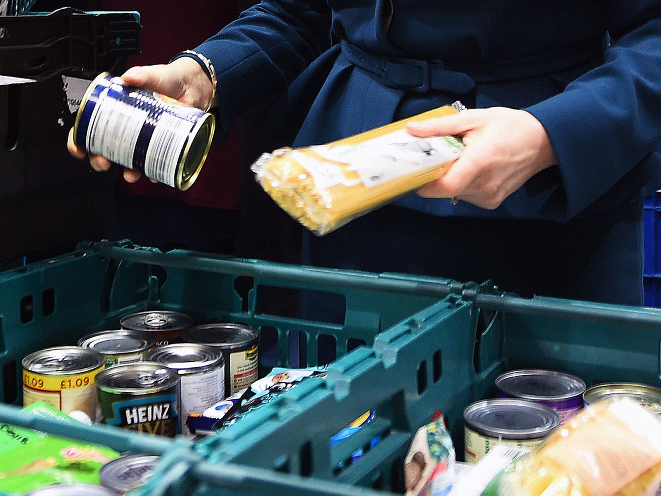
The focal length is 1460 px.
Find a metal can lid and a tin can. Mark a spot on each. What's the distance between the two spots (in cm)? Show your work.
Metal can lid: pixel (511, 418), depth ≈ 115.1 cm
Tin can: pixel (144, 131), depth ≈ 119.9 cm
Offset in the image plane ≈ 37.3 cm
Depth offset = 119.9 − 115.1 = 4.8 cm
Total distance = √(offset in the image plane² + depth offset²) = √(37.3² + 4.8²) = 37.6 cm
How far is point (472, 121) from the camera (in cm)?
116.4
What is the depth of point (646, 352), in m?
1.186
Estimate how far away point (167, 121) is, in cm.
119.4
